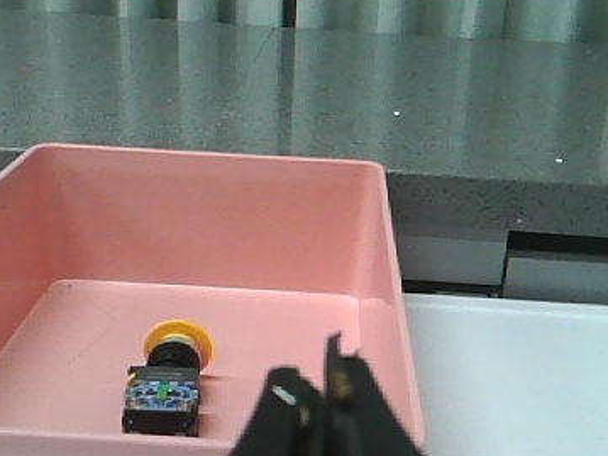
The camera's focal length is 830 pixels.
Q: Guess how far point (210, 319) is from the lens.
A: 0.554 m or so.
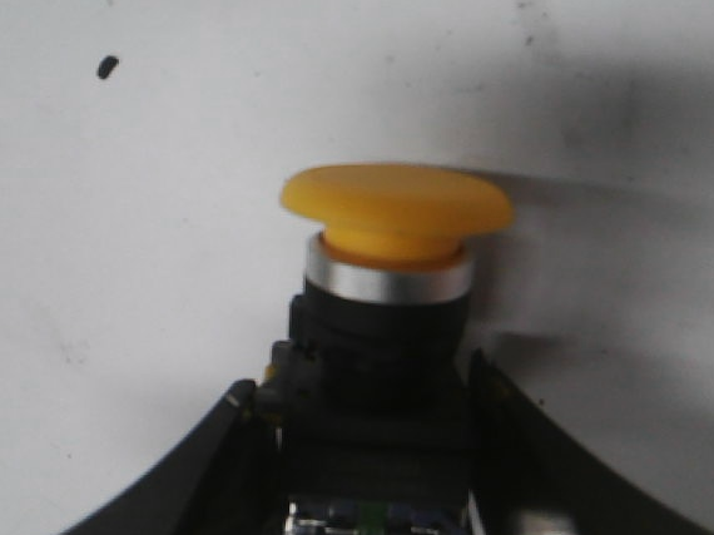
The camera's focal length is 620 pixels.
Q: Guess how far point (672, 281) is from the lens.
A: 0.121 m or so.
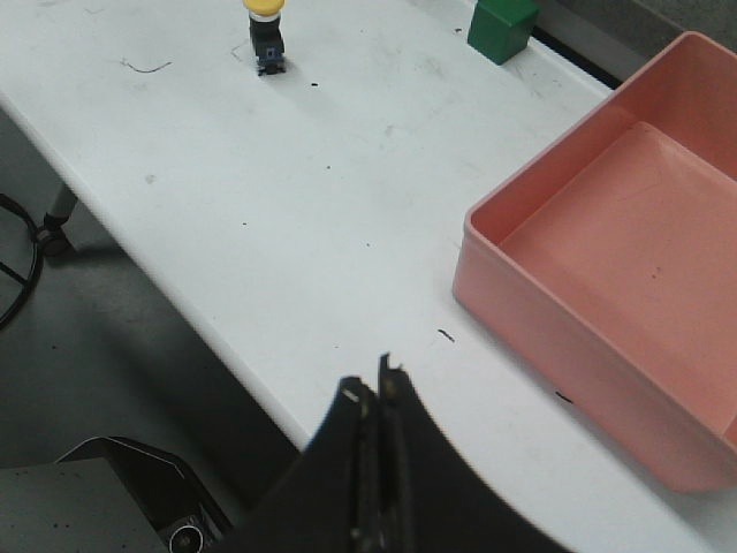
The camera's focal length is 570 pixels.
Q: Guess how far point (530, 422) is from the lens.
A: 0.411 m or so.
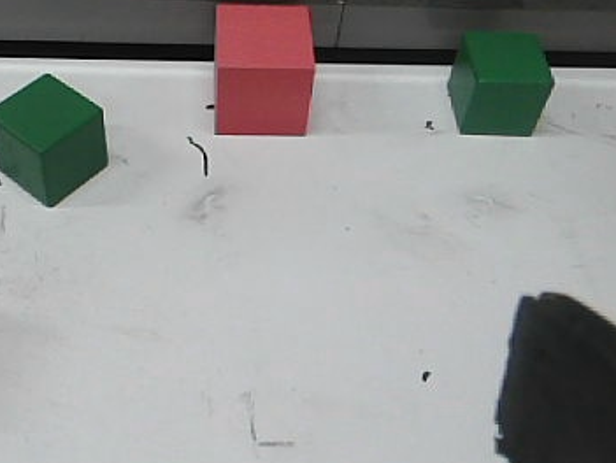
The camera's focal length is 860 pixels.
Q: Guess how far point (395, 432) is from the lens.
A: 0.439 m or so.
